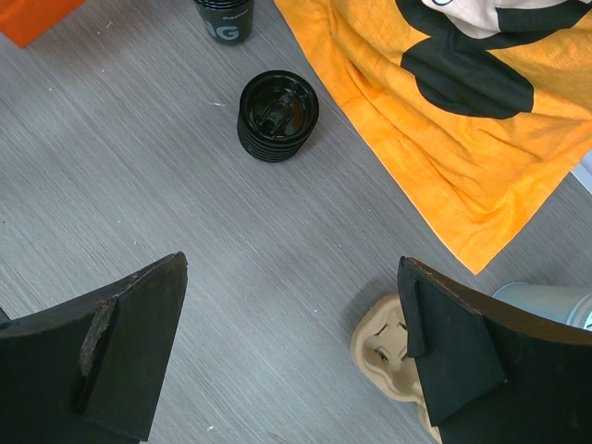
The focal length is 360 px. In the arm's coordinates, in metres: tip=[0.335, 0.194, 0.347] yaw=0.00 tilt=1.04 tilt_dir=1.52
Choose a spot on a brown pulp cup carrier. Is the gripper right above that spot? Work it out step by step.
Brown pulp cup carrier: pixel (388, 346)
Where the gripper would land: (273, 276)
Error right in the image ≈ 0.146 m
Error up in the image ≈ -0.086 m
Image right, in the arm's axes = (cos(yaw), sin(yaw)) = (cos(0.00), sin(0.00)) = (1.000, 0.000)
Image up, in the arm's axes = (-sin(yaw), cos(yaw)) = (0.000, 1.000)
Move = error right × image right + error up × image up = 0.146 × (1.000, 0.000) + (-0.086) × (0.000, 1.000) = (0.146, -0.086) m
New position = tip + move = (0.335, 0.194) + (0.146, -0.086) = (0.481, 0.108) m
Distance to move = √(0.146² + (-0.086)²) = 0.169 m
Lined up (within 0.02 m)? 0.169 ≥ 0.02, so no
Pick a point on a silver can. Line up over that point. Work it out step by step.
Silver can: pixel (545, 301)
Where the gripper would land: (273, 276)
Error right in the image ≈ 0.306 m
Error up in the image ≈ -0.026 m
Image right, in the arm's axes = (cos(yaw), sin(yaw)) = (cos(0.00), sin(0.00)) = (1.000, 0.000)
Image up, in the arm's axes = (-sin(yaw), cos(yaw)) = (0.000, 1.000)
Move = error right × image right + error up × image up = 0.306 × (1.000, 0.000) + (-0.026) × (0.000, 1.000) = (0.306, -0.026) m
New position = tip + move = (0.335, 0.194) + (0.306, -0.026) = (0.641, 0.168) m
Distance to move = √(0.306² + (-0.026)²) = 0.307 m
Lined up before moving (within 0.02 m)? 0.307 ≥ 0.02, so no
